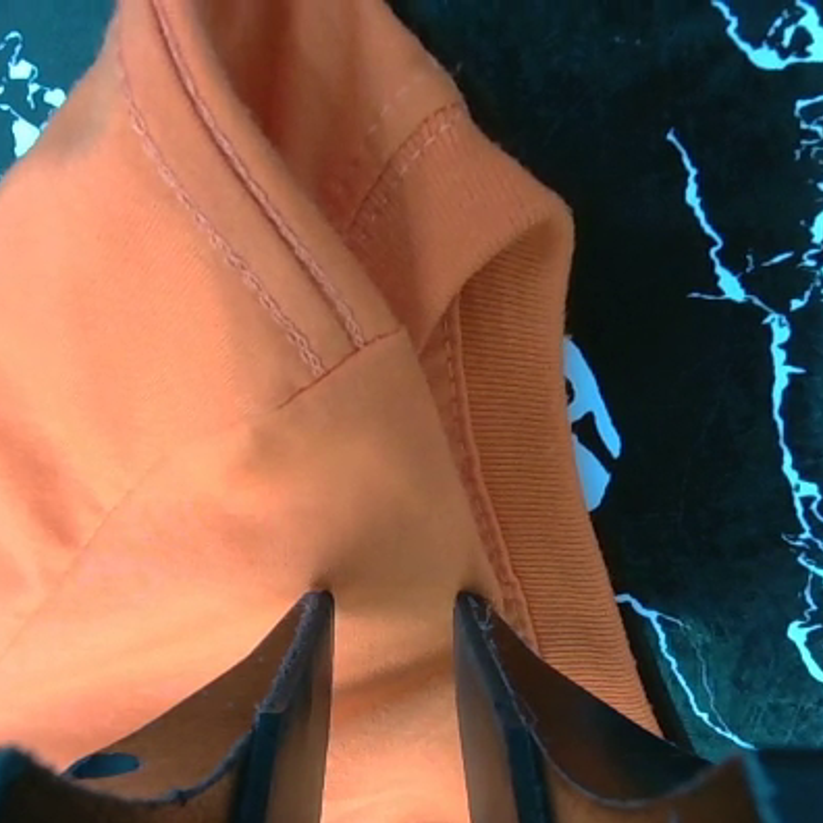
In this image, the depth of the orange cloth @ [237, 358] is roughly 0.13 m.
The lateral correction needed for the orange cloth is to the left.
